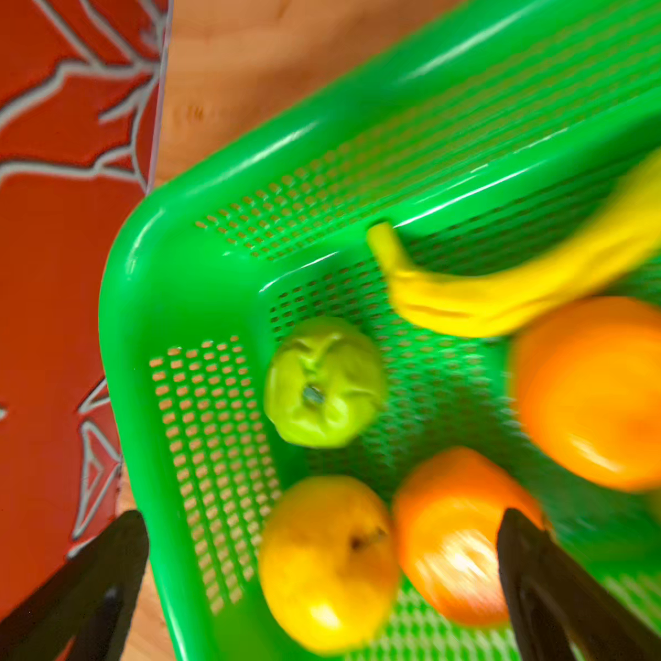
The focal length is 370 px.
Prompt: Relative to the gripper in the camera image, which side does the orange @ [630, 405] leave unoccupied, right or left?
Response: Left

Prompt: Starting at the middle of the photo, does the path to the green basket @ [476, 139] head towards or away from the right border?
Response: Towards

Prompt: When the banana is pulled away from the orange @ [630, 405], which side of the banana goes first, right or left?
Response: Left

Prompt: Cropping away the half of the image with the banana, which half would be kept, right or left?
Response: Left

